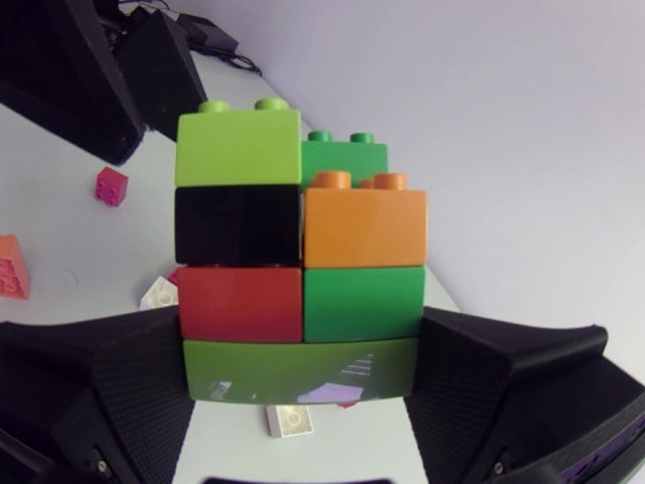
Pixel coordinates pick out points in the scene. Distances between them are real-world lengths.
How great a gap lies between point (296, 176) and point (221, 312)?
0.041 m

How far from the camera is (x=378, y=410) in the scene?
305 mm

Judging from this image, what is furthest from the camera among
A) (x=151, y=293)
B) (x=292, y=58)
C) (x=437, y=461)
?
(x=292, y=58)

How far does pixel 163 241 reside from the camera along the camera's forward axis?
0.289 metres

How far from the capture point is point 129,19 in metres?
0.095

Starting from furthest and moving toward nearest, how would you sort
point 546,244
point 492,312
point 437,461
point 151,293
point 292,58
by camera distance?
point 292,58, point 492,312, point 546,244, point 151,293, point 437,461

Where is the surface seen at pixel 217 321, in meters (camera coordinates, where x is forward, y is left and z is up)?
(0.078, 0.029, -0.022)

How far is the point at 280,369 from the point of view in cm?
8.0

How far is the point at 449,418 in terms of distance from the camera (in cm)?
6.5

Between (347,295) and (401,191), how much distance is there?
0.031 metres

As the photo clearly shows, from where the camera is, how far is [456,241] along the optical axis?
22.18 inches

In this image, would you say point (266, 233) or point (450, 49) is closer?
point (266, 233)

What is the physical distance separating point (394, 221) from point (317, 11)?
820 millimetres

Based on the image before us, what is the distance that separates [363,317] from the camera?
82 millimetres

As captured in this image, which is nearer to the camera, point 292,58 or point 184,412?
point 184,412

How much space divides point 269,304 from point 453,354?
49mm

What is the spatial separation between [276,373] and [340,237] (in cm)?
4.2

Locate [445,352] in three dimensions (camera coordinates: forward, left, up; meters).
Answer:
(0.071, -0.032, -0.029)

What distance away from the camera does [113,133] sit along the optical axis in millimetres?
51

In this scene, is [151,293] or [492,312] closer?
[151,293]

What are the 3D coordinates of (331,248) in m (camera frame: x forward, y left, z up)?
(0.080, -0.002, -0.002)

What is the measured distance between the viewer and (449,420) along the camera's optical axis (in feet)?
0.211

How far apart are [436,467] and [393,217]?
0.074 m
